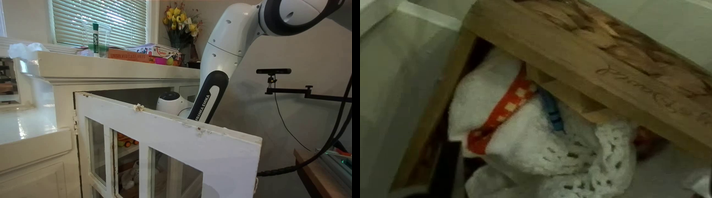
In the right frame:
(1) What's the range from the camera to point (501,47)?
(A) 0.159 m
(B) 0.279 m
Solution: (B)
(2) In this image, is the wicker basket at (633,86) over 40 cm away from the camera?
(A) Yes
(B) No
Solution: (B)
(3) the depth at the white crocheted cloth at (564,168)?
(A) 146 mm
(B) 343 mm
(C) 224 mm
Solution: (B)
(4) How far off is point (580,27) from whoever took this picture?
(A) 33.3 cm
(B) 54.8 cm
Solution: (A)
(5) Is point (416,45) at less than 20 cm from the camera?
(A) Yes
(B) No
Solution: (B)
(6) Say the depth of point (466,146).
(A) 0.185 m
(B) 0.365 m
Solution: (B)
